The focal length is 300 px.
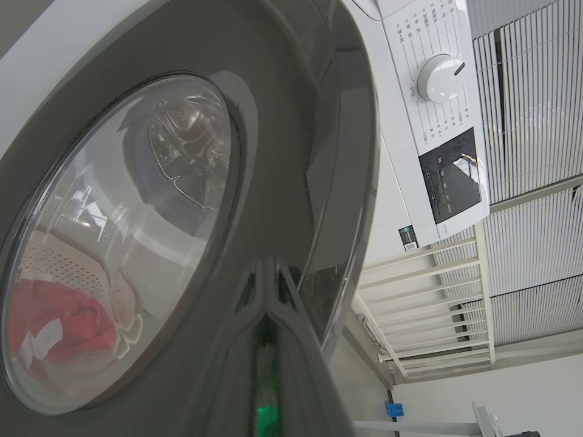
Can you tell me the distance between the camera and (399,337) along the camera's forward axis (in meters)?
1.926

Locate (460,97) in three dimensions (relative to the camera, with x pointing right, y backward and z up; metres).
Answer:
(0.204, -0.361, 0.147)

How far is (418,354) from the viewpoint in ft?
6.684

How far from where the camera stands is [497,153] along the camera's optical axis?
1177mm

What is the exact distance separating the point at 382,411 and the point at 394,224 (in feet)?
6.852

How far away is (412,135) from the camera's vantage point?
0.388 meters

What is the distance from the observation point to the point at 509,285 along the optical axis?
64.78 inches

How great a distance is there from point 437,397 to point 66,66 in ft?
8.062

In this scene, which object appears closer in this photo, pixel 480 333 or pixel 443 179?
pixel 443 179

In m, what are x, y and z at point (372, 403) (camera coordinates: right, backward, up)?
(0.513, -1.922, -1.182)

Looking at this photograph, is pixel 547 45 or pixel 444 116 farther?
pixel 547 45

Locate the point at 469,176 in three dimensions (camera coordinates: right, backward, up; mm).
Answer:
(257, -440, 62)

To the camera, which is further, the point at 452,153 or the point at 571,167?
the point at 571,167

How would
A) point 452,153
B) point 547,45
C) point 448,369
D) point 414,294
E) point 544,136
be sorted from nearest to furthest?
point 452,153, point 547,45, point 544,136, point 414,294, point 448,369

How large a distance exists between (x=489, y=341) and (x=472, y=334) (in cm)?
12.8

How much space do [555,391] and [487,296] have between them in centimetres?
71.5

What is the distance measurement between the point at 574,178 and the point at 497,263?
51.5 centimetres

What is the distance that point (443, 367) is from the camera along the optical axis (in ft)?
6.795

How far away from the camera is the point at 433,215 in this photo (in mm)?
482

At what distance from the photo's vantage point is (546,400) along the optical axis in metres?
1.661

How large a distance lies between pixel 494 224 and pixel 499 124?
513mm

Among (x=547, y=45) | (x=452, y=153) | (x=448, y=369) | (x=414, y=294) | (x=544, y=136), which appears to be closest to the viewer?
(x=452, y=153)

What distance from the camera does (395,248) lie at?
1.733ft
